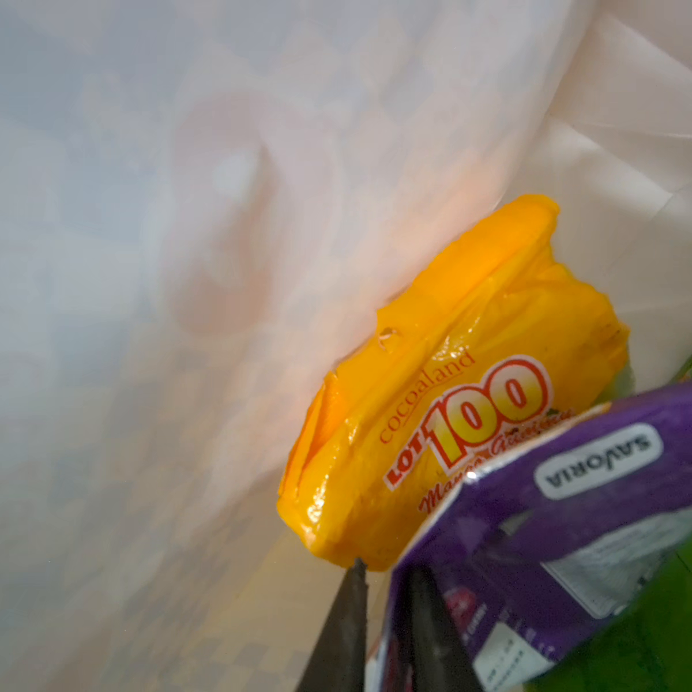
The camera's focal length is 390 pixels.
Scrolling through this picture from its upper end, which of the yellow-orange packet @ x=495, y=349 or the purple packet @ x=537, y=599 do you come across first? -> the yellow-orange packet
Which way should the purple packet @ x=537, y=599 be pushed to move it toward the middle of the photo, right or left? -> left
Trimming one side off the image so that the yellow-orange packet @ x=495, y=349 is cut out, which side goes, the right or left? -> right
